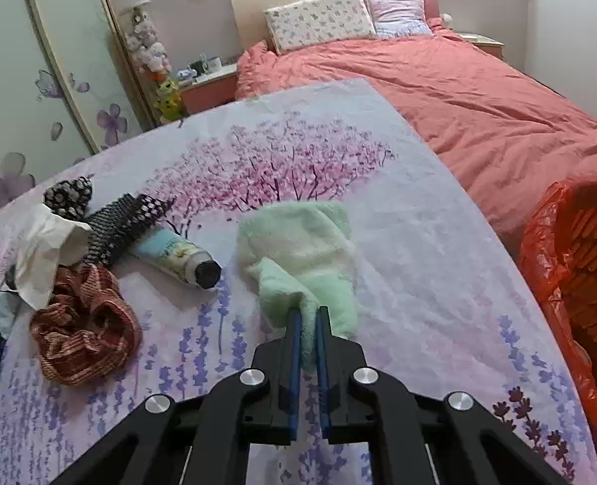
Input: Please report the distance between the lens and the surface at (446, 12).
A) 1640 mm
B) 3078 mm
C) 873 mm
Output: A) 1640 mm
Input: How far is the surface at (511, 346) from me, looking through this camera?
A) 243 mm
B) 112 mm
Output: B) 112 mm
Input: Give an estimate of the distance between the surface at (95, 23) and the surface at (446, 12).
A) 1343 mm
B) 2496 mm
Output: B) 2496 mm
